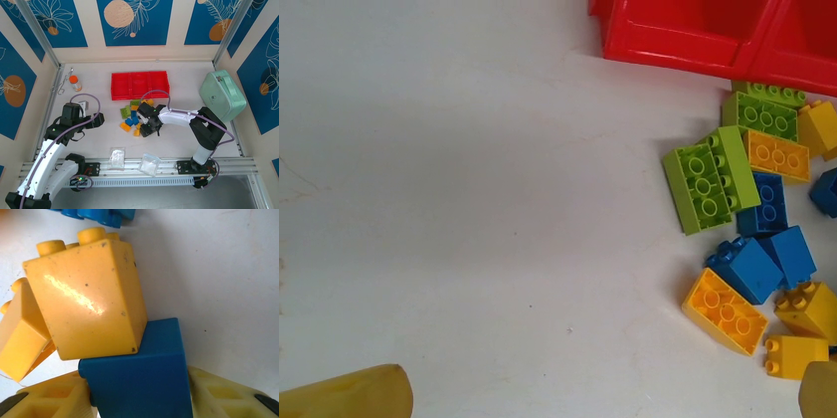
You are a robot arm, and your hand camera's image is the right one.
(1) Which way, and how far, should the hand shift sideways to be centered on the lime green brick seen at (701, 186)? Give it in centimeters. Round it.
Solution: 8 cm to the right
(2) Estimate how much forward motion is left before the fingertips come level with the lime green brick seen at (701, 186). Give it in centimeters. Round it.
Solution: approximately 21 cm
